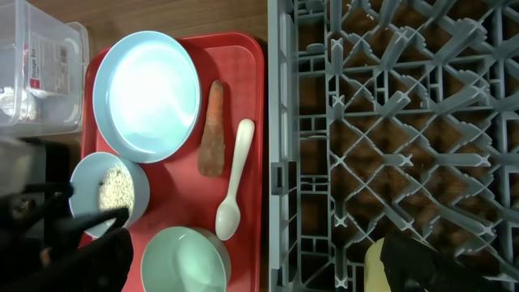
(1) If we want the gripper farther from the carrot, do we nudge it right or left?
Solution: right
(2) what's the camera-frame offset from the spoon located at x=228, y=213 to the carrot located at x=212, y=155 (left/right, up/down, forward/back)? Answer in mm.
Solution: left: 19, up: 76, back: 11
